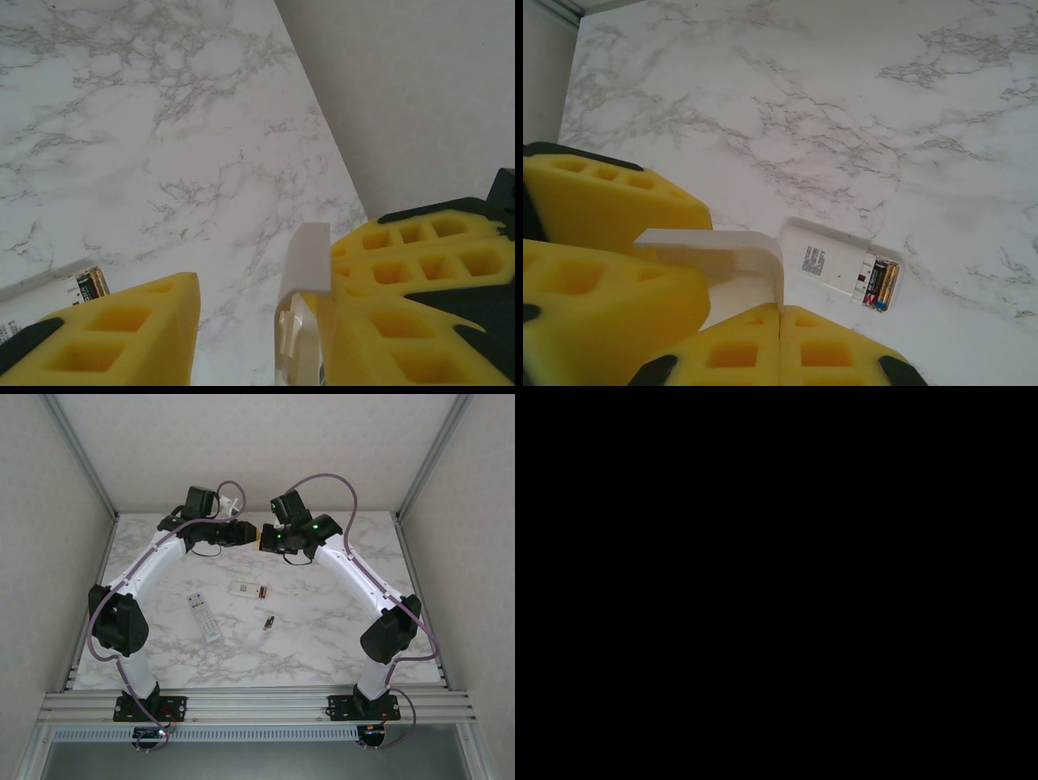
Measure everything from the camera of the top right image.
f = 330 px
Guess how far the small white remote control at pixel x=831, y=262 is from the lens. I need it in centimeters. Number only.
32
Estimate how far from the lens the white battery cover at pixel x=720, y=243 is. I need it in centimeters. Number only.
9
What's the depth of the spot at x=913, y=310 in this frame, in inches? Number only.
12
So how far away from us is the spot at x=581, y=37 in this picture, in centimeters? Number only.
59
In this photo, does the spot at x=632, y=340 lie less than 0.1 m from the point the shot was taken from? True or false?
true
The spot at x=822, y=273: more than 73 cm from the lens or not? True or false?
false
